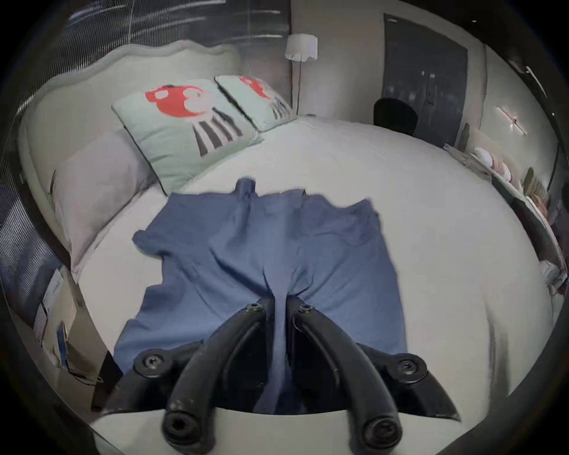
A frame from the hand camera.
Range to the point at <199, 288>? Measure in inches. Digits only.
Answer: 6.6
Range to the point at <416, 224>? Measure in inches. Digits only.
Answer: 9.8
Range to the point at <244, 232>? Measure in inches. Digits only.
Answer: 8.9
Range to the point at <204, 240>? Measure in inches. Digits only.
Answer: 8.5
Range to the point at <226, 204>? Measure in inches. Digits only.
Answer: 10.5
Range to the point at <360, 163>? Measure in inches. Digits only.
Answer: 16.9
